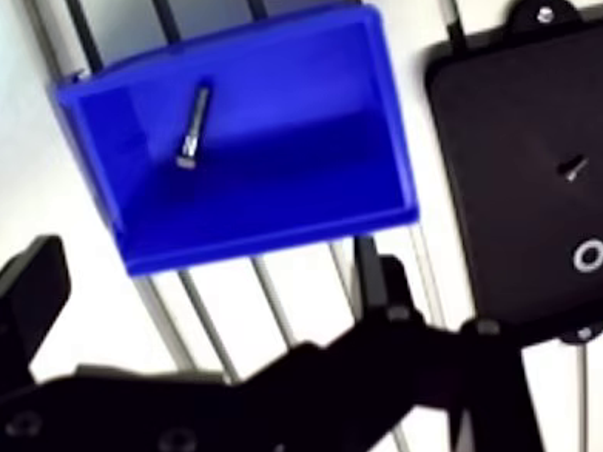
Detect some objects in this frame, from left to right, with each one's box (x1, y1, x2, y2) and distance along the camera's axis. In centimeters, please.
1. small metal screw: [5, 412, 43, 438], 8.0 cm
2. blue plastic bin: [57, 6, 418, 275], 33.3 cm
3. silver metal bolt: [176, 85, 211, 170], 32.6 cm
4. silver metal bolt: [560, 156, 589, 184], 32.7 cm

